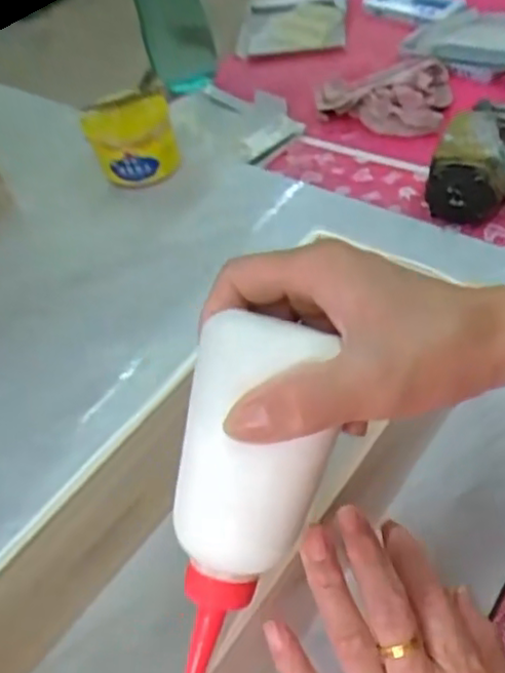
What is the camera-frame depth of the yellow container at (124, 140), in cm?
65.6
